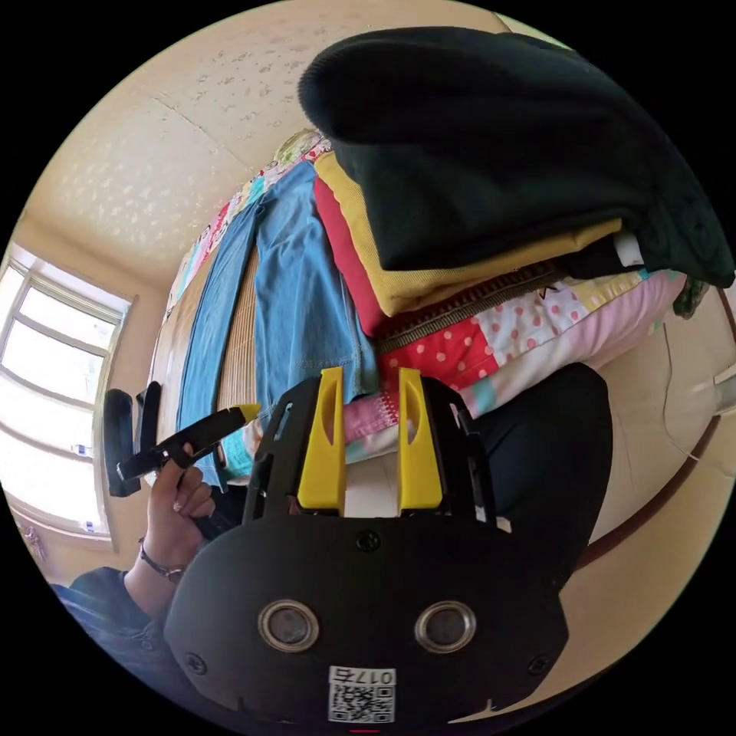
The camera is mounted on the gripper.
### distance the spot at pixel [175, 329] and the spot at pixel [552, 320]
Measure in mm. Reply in plain English.
The estimated distance from the spot at pixel [552, 320] to the spot at pixel [175, 329] is 1134 mm.

### I want the one farther from the camera, the spot at pixel [441, 305] or the spot at pixel [175, 329]. Reply in plain English.
In this photo, of the spot at pixel [441, 305] and the spot at pixel [175, 329], the more distant one is the spot at pixel [175, 329].

### What distance separates the spot at pixel [552, 320] from the camera, in mm? Reply in plain English.
The estimated depth of the spot at pixel [552, 320] from the camera is 152 mm.

### Quick one: depth of the spot at pixel [507, 433], in mm? Reply in plain English.
The distance between the lens and the spot at pixel [507, 433] is 168 mm.

